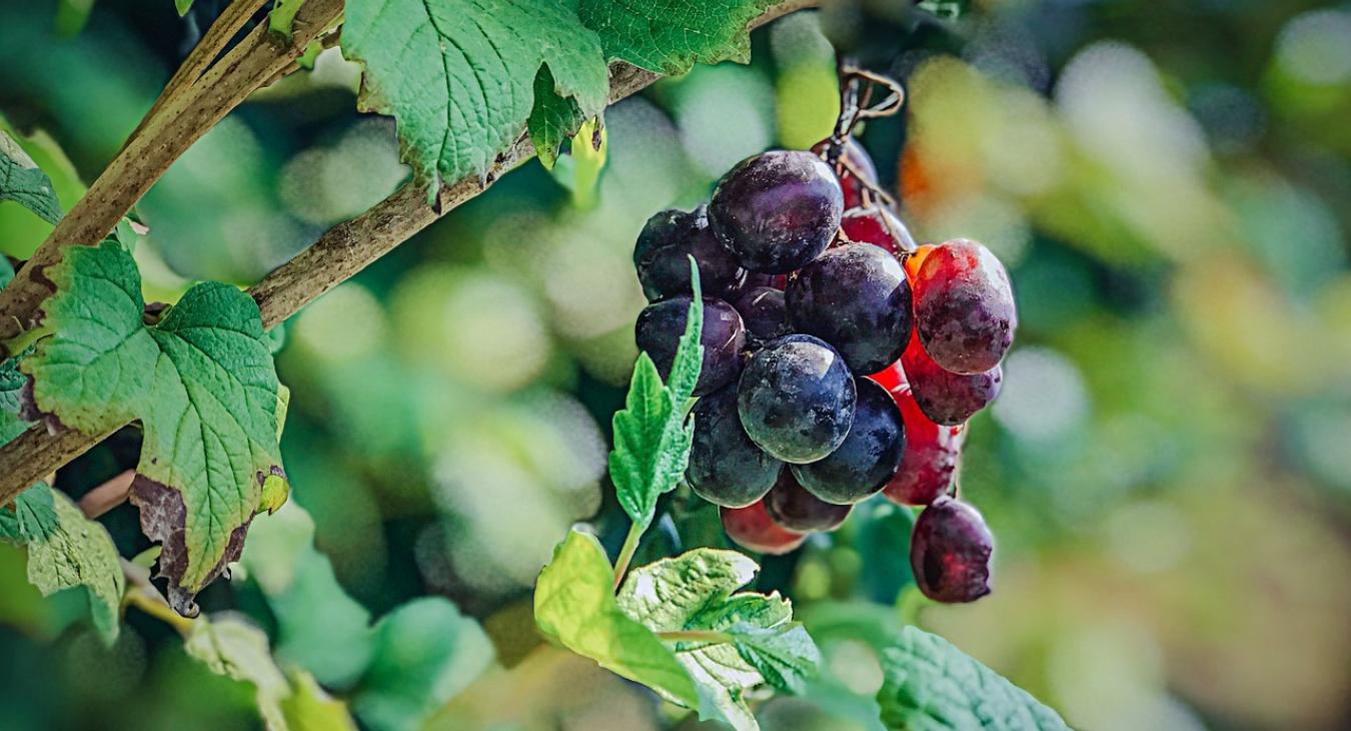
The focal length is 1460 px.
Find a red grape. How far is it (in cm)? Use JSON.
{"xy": [965, 306], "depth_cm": 23.1}
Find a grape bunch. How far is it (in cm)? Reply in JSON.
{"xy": [829, 356], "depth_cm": 22.7}
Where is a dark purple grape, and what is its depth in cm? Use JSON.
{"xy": [777, 209], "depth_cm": 22.9}
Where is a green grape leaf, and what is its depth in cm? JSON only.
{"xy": [169, 401], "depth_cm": 19.8}
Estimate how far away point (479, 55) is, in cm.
19.3
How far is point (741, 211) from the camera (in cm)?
23.1
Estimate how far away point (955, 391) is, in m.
0.246
